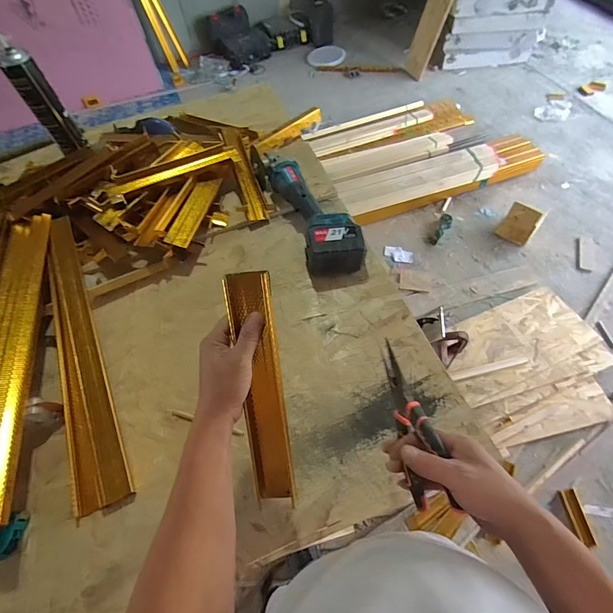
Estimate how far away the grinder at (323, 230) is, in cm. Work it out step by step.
Opposite edges: (285, 158), (348, 274)
True span ≈ 28.9 cm
Apparent span = √((348 − 285)² + (274 − 158)²) = 132 px
Focal length ≈ 370 px
Depth = focal length × true span ÷ apparent span = 370 × 28.9 ÷ 132 = 81.0 cm
